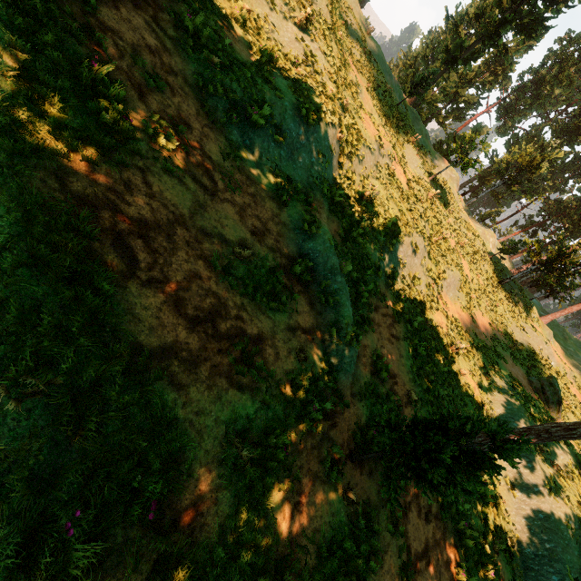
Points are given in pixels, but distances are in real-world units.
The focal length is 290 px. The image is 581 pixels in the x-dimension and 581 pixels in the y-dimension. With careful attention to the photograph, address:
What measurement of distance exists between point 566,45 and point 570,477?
190ft

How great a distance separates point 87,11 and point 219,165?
3.40 meters

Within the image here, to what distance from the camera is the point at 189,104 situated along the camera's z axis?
6.89 metres

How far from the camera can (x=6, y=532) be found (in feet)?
8.18

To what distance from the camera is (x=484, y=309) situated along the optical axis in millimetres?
23203

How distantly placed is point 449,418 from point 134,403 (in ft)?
18.8

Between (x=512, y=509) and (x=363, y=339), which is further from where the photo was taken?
(x=512, y=509)

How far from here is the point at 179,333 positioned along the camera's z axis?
4.59 m

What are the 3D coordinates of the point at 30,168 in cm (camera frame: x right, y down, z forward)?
(-320, -150, 358)

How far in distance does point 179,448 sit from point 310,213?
738 centimetres

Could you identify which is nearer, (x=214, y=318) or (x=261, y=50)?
(x=214, y=318)

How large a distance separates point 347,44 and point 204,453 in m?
24.8

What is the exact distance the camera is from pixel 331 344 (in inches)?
318

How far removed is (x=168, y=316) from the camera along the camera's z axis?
14.9 ft

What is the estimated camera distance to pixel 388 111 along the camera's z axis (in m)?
22.6

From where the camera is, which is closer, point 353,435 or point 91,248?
point 91,248

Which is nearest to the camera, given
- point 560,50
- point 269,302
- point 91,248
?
point 91,248

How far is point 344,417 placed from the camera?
7641 millimetres

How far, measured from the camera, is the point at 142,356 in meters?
3.86

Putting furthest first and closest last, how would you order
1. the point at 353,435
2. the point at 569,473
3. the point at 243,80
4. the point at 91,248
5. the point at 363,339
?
1. the point at 569,473
2. the point at 363,339
3. the point at 243,80
4. the point at 353,435
5. the point at 91,248

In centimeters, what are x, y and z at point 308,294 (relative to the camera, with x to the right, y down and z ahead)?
(51, 12, 832)

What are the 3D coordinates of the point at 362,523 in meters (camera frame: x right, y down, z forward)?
(1.59, 5.12, 6.38)

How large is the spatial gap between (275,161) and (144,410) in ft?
25.5
